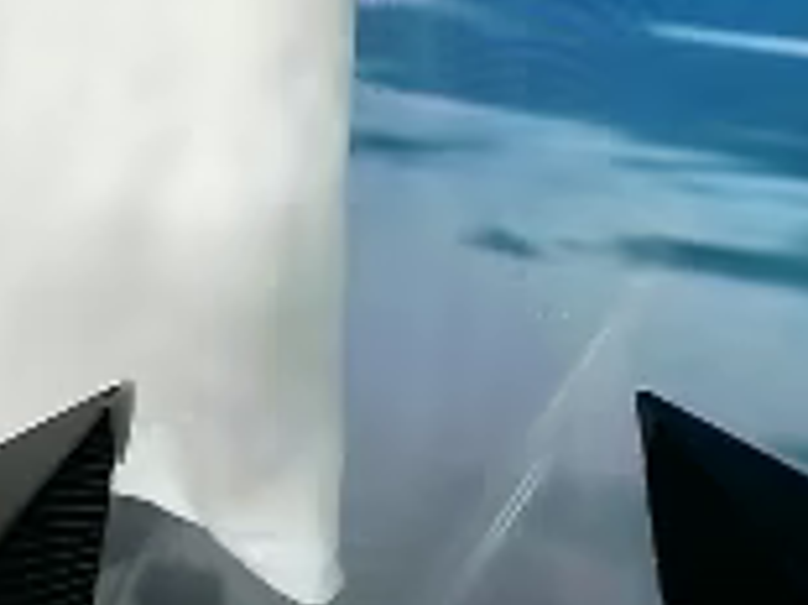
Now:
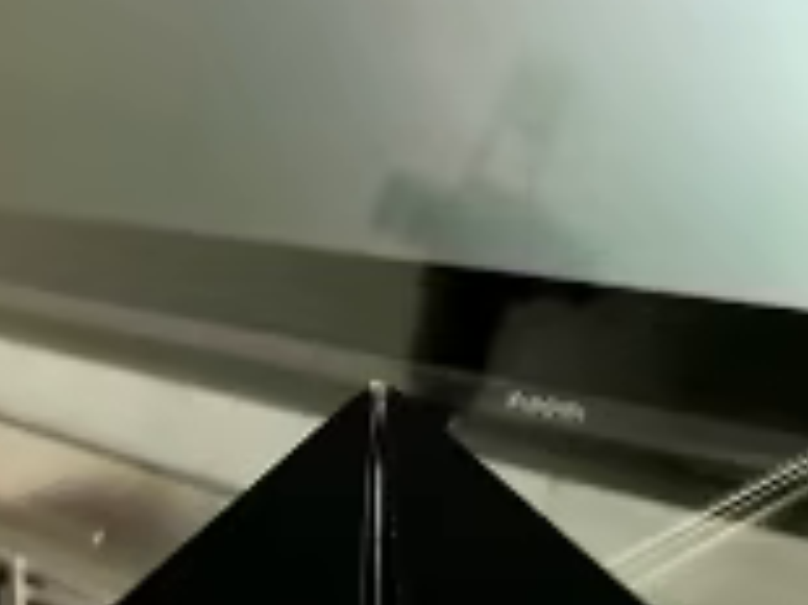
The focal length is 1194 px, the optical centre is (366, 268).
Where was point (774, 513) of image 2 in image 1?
out of view
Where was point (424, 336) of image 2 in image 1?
out of view
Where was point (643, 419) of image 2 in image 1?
out of view
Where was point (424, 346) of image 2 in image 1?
out of view
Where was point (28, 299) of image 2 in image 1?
out of view
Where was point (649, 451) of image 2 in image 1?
out of view
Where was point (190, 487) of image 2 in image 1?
out of view
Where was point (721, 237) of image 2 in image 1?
out of view
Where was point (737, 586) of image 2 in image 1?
out of view
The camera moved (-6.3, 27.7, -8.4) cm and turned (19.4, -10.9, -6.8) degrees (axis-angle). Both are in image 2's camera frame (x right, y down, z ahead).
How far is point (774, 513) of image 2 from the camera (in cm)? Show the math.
Same point in image 1: out of view, so can't triangulate
Depth: about 33.0 cm
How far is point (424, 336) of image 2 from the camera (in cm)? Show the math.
Same point in image 1: out of view, so can't triangulate
Depth: about 40.7 cm
